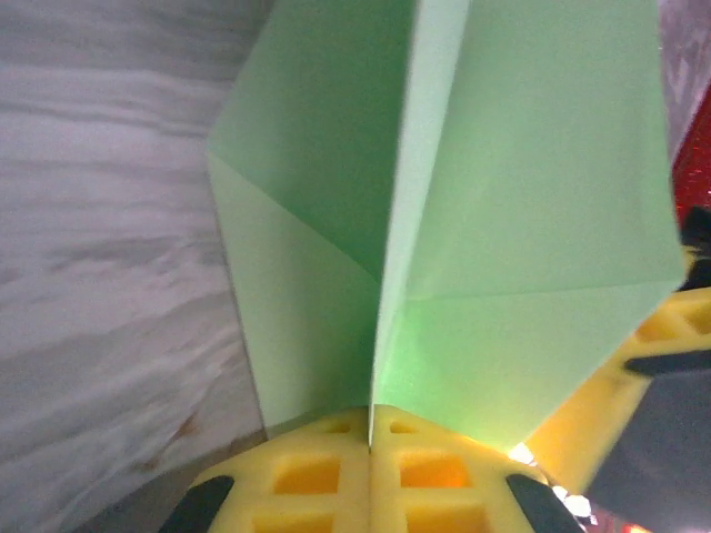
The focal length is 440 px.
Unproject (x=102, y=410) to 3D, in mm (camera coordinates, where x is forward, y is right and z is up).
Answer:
(60, -36, -20)

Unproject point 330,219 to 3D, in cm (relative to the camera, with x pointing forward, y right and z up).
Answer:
(7.3, -0.5, 0.8)

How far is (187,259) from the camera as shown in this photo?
0.205ft

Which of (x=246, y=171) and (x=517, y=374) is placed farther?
(x=517, y=374)

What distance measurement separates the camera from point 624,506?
0.312 feet

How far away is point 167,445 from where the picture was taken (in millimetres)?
70

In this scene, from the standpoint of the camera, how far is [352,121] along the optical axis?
6.9 cm

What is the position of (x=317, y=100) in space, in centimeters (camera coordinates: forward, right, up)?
(6.6, -0.7, 2.5)

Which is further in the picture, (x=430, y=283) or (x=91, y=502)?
(x=430, y=283)

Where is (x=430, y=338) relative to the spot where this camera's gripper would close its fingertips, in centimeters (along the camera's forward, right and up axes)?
(0.2, 1.4, 2.0)

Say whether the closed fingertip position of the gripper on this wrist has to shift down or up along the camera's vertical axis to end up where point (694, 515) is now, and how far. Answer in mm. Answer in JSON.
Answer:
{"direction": "down", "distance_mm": 19}

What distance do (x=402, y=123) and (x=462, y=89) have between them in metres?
0.021

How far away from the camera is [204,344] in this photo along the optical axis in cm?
6.9

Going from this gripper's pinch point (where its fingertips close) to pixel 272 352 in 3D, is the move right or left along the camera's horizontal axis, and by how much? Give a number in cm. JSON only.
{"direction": "left", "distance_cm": 1.7}

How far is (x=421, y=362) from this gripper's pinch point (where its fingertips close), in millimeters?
19

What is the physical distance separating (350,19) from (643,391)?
0.083m

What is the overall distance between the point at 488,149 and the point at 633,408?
2.26 inches

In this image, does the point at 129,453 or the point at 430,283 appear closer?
the point at 129,453

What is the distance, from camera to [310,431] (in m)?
0.078

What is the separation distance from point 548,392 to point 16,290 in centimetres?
9.3

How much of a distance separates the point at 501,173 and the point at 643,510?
0.263 ft

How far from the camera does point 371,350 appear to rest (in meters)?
0.084

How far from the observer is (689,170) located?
0.953 ft

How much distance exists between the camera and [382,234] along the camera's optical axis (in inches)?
3.01

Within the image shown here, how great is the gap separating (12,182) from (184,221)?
2.0cm
